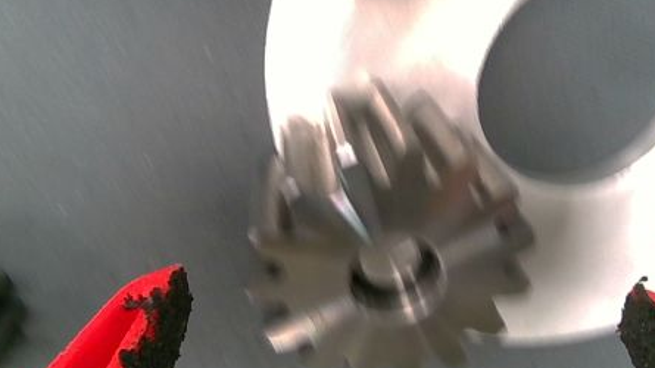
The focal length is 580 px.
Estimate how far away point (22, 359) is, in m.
0.14
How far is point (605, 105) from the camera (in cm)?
13.4
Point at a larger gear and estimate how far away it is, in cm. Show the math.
Position in the image: (390, 231)
Opposite edges: (260, 204), (518, 269)
Apparent span = sqrt((518 - 260)^2 + (269 - 204)^2) = 266 px
Actual span ≈ 4.8 cm
Depth = focal length * actual span / apparent span = 580 * 4.8 / 266 = 10.5 cm
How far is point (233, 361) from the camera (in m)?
0.15
